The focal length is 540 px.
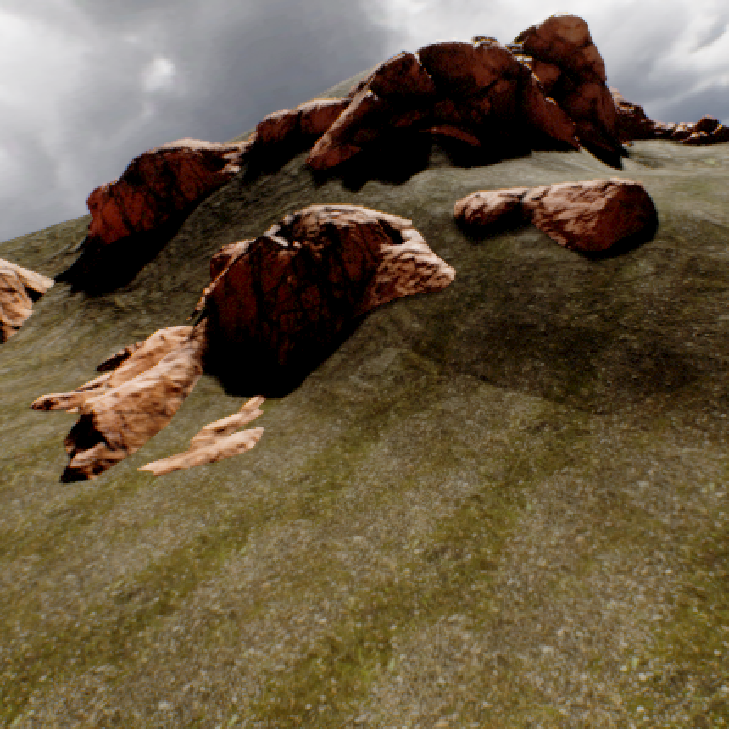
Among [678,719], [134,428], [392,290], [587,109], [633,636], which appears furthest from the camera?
[587,109]

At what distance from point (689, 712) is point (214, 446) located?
8.92m

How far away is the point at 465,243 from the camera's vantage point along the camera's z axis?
552 inches

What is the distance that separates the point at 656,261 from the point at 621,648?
8.15 meters

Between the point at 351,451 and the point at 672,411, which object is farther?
the point at 351,451

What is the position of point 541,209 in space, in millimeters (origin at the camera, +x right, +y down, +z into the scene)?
(4640, -4075, 13456)

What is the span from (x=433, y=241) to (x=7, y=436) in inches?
449

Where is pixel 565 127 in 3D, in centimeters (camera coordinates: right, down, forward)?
(882, -1040, 2219)

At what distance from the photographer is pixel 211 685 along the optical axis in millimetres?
6786

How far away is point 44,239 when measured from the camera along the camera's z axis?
33317mm

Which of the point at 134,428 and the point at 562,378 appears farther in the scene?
the point at 134,428

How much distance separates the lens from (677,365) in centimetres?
919

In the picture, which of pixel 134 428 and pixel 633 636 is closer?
pixel 633 636

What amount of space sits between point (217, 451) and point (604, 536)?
24.1 ft

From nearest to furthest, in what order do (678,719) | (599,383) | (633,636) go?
(678,719), (633,636), (599,383)

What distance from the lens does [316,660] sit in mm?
6700

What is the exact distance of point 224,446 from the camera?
37.5ft

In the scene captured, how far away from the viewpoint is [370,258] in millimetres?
14429

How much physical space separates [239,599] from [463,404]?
5.08m

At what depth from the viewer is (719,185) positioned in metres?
14.4

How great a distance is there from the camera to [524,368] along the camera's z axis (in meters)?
10.6

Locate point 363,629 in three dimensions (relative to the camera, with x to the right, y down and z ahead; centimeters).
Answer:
(3, 318, 695)

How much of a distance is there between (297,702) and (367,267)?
10248mm
